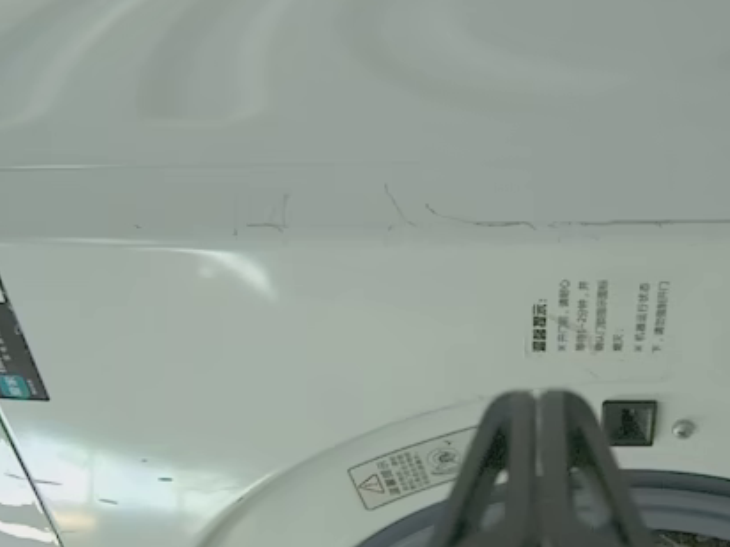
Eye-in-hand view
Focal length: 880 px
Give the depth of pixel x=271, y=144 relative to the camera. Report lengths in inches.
About 14.3 in.

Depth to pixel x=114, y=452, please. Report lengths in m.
About 0.366 m.

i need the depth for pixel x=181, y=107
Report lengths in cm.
About 40.8 cm.

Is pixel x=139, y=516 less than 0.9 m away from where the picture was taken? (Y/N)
Y.

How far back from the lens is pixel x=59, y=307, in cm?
About 33.2 cm.

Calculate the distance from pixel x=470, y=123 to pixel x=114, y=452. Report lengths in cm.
About 19.6 cm.

